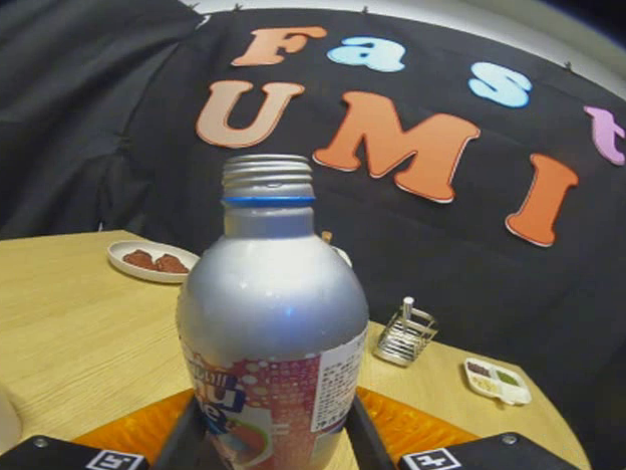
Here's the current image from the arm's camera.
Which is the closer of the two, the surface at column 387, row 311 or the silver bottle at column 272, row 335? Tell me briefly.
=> It's the silver bottle at column 272, row 335.
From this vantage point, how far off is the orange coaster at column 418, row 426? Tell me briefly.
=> Approximately 0.096 metres.
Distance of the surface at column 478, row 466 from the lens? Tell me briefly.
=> 0.059 metres from the camera.
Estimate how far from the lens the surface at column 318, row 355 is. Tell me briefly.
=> Somewhere near 0.088 metres.
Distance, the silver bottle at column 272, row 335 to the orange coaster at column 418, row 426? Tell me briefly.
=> 0.073 metres or so.
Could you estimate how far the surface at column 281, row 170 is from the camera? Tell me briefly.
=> Approximately 0.096 metres.
